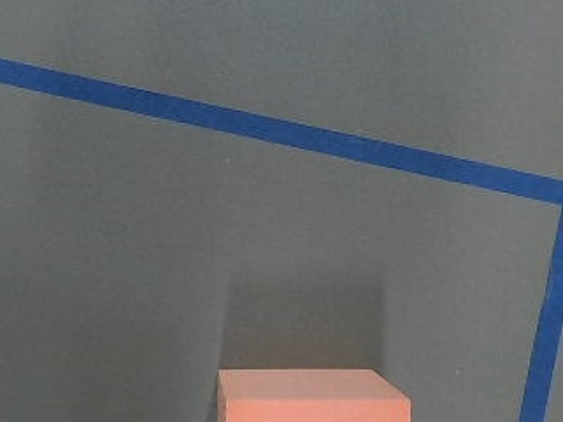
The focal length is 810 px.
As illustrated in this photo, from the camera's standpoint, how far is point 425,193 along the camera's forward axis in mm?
346

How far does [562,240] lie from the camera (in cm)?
35.2

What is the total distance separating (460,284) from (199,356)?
112 millimetres

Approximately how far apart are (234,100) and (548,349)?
0.541 ft

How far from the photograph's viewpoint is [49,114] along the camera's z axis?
32.9 cm

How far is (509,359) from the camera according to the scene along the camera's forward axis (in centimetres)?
34.8

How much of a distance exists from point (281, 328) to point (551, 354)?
112 mm

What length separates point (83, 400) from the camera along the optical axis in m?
0.327

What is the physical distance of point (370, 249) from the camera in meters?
0.343

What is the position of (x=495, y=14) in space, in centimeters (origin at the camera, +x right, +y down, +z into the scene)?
(8.9, -8.2, 35.1)

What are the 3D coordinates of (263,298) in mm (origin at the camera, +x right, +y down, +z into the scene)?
(-7, 36, 337)

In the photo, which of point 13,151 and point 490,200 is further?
point 490,200

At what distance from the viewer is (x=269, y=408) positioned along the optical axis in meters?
0.276

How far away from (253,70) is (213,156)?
0.040 meters

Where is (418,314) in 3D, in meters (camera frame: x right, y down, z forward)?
(0.056, 0.043, 0.344)

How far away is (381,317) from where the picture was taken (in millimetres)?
342

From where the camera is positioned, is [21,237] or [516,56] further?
[516,56]

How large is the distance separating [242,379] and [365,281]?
6.7 cm

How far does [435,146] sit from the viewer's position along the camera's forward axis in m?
0.347

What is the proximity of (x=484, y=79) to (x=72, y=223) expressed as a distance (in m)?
0.181
